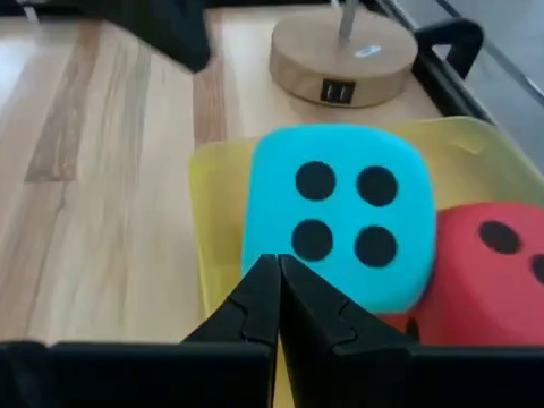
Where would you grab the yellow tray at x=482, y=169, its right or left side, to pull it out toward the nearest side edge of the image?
Right
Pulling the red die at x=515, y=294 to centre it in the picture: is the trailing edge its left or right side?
Right
